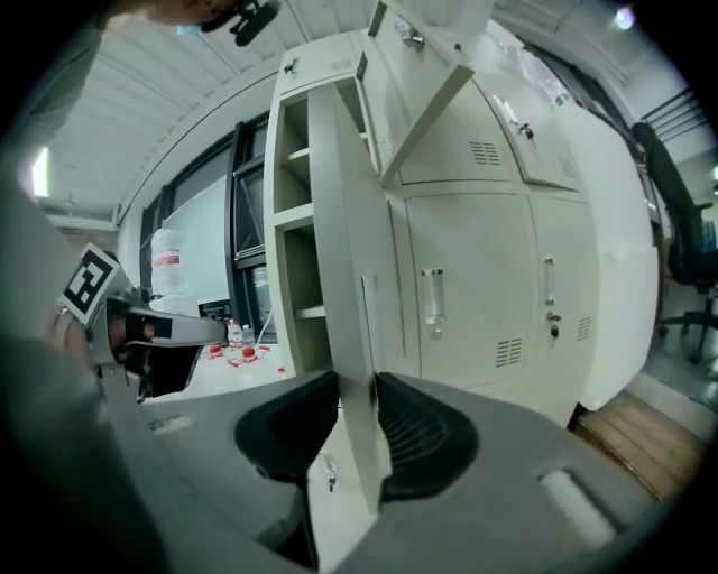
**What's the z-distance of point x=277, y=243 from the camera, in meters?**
0.369

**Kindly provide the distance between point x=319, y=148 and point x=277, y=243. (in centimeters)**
31.7

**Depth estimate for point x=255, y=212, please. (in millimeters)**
1321

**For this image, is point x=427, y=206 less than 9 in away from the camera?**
No.

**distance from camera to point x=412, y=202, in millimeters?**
309

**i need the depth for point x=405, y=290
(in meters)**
0.324

